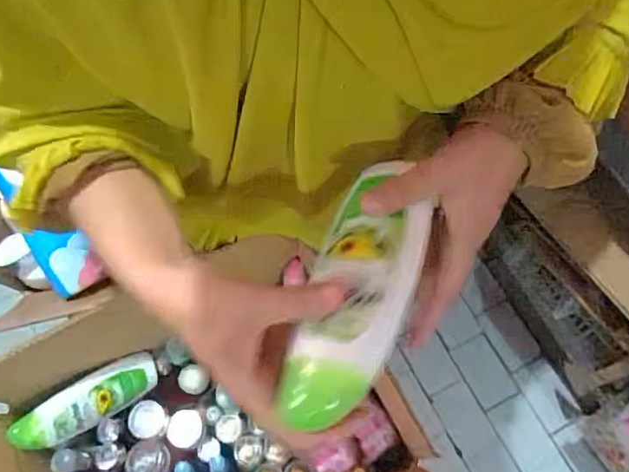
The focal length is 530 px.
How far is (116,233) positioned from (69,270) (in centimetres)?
31.3

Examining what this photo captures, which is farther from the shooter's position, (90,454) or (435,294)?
(90,454)

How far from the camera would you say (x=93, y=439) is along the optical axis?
0.67m

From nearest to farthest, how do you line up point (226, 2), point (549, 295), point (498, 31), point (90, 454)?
1. point (226, 2)
2. point (498, 31)
3. point (90, 454)
4. point (549, 295)

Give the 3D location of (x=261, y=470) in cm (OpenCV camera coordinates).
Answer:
(-6.2, 26.9, 61.6)

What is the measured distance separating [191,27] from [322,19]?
0.208ft

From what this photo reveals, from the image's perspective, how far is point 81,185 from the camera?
0.34m

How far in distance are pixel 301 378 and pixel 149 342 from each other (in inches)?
19.36

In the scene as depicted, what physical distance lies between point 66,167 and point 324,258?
0.571 ft

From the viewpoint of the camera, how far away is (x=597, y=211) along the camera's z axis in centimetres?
75.0

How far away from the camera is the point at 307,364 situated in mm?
286

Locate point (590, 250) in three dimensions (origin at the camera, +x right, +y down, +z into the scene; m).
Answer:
(0.385, 0.019, 0.754)

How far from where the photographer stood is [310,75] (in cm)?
27.7

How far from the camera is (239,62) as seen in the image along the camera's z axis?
0.27 m

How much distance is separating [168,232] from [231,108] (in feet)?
0.29

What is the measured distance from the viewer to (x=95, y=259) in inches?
24.07

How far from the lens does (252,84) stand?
0.29m

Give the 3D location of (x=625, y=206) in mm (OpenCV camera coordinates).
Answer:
(416, -40, 723)

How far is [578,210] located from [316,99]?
61.1 centimetres

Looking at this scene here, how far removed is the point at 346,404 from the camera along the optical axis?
27.4cm

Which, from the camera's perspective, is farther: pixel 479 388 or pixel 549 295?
pixel 479 388

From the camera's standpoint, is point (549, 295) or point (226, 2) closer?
point (226, 2)

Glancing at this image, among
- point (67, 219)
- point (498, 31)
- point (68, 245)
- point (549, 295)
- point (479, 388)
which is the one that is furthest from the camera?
point (479, 388)
